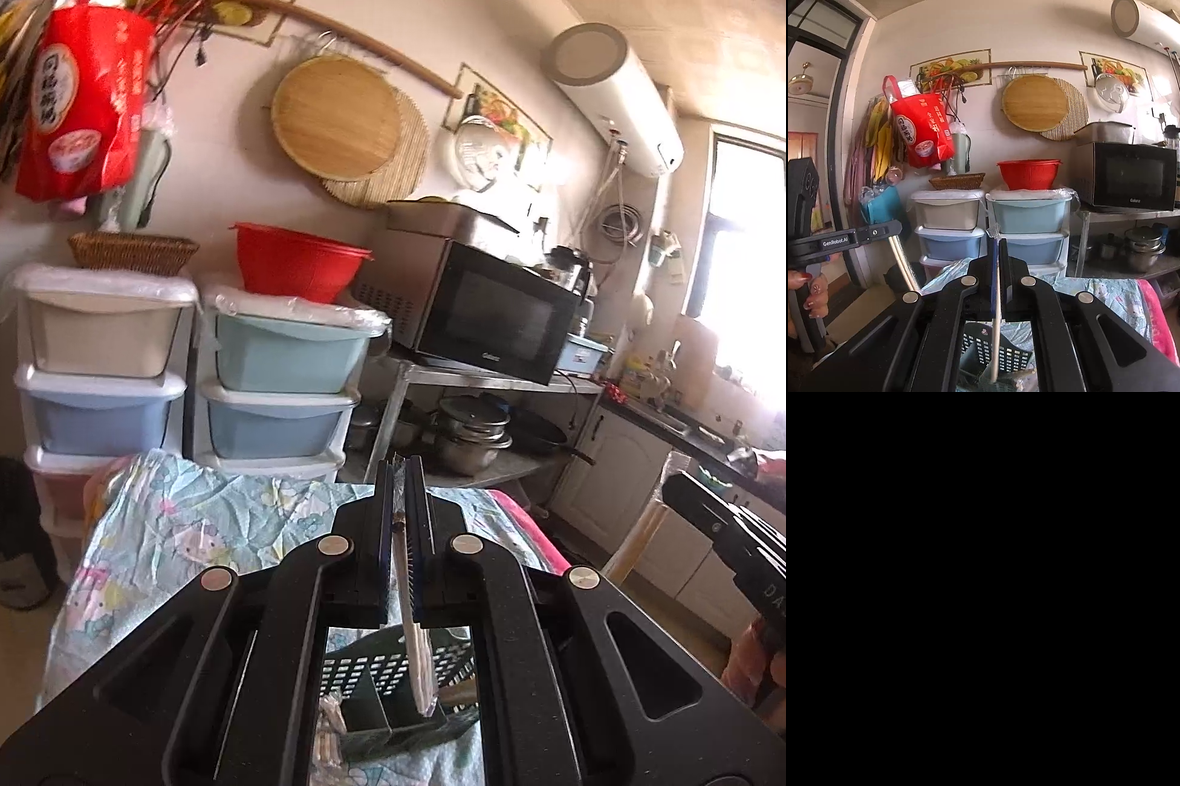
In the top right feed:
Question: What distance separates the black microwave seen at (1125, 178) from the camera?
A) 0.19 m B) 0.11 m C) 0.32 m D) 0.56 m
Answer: D

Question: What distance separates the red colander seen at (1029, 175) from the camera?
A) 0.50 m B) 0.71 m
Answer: B

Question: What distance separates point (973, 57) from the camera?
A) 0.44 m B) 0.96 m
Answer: B

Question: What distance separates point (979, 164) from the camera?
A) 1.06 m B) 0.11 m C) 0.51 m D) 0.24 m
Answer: A

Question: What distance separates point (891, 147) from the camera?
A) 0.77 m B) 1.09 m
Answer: B

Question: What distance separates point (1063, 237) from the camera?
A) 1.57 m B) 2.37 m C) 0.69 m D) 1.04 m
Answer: C

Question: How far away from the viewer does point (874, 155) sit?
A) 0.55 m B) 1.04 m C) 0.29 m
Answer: B

